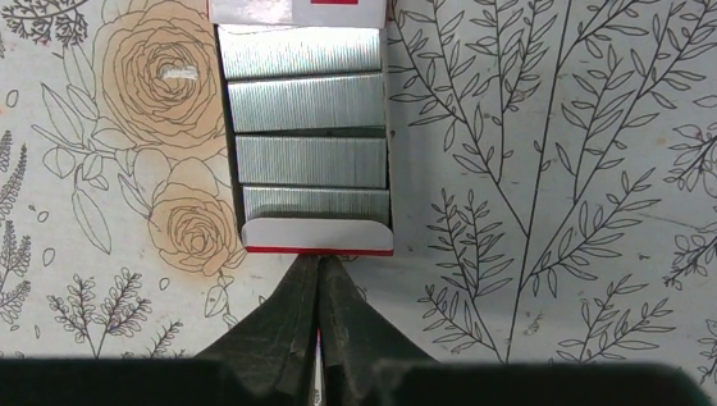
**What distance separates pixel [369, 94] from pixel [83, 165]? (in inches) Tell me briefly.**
Between pixel [369, 94] and pixel [83, 165], the distance is 3.3 inches.

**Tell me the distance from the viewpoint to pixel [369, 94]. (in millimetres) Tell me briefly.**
From the lens, pixel [369, 94] is about 124 millimetres away.

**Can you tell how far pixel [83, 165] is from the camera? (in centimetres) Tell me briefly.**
From the lens, pixel [83, 165] is about 14.8 centimetres away.

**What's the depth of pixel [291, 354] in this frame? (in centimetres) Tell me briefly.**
Seen from the camera, pixel [291, 354] lies at a depth of 8.0 centimetres.

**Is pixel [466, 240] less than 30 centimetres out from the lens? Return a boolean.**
true

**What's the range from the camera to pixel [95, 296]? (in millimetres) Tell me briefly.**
The range from the camera to pixel [95, 296] is 163 millimetres.

